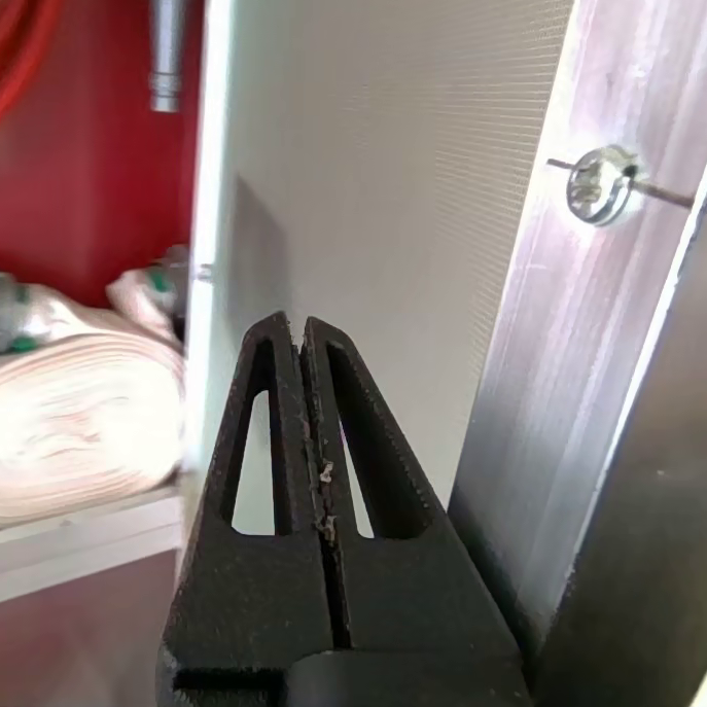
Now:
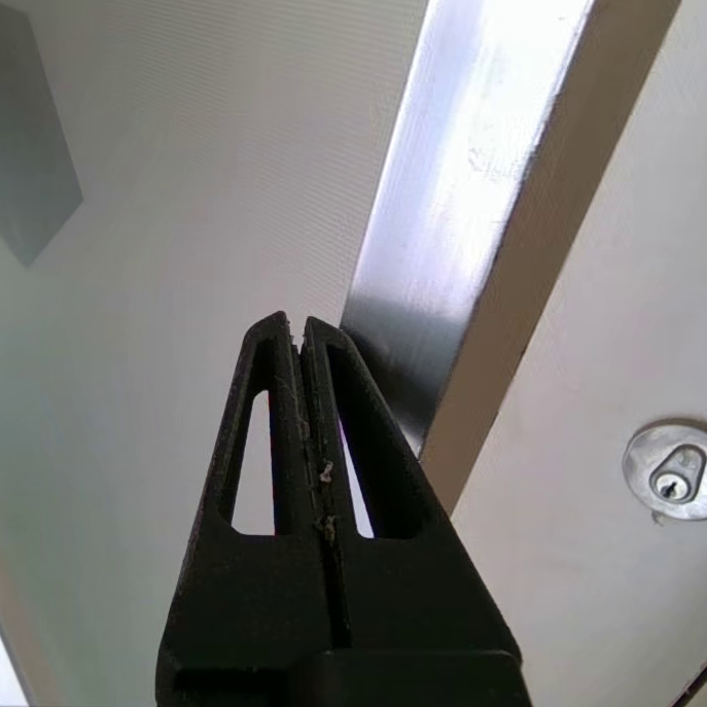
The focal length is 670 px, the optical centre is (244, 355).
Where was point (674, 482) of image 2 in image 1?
out of view
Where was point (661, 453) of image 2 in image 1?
out of view
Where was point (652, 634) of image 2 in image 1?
out of view
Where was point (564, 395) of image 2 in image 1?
out of view
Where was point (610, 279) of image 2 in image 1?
out of view
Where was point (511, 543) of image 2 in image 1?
out of view
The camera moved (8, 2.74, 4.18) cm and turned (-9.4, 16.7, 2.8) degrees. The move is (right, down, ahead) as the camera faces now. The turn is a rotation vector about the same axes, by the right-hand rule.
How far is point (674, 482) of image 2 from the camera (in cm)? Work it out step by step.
Match in image 1: out of view, so can't triangulate
Estimated depth ≈ 31.9 cm
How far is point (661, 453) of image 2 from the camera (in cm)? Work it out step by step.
Match in image 1: out of view, so can't triangulate
Estimated depth ≈ 32.0 cm
